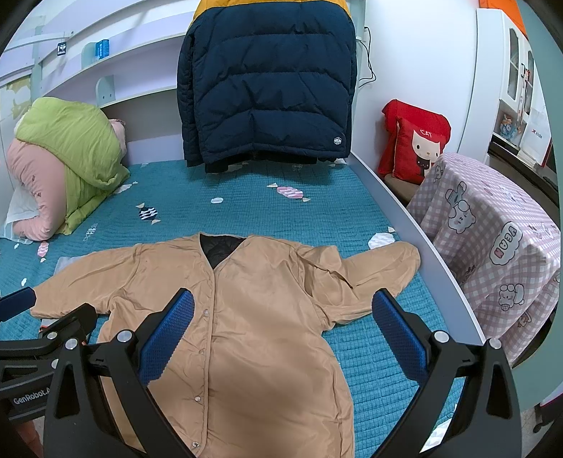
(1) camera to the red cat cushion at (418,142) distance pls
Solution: 948 millimeters
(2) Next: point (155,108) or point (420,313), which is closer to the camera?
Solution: point (420,313)
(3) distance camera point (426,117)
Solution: 938 millimeters
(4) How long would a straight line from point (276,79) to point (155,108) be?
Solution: 685 millimeters
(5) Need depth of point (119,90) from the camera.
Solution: 741 millimeters
